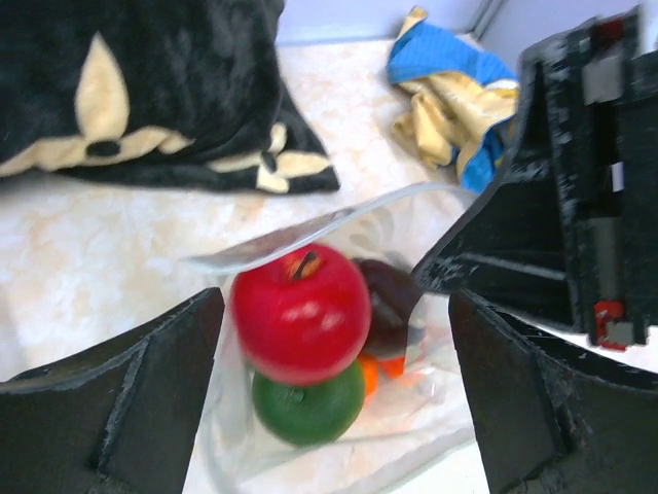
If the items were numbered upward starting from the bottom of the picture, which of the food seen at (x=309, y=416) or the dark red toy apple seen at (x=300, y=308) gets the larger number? the dark red toy apple
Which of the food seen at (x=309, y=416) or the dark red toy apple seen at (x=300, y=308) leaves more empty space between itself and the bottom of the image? the dark red toy apple
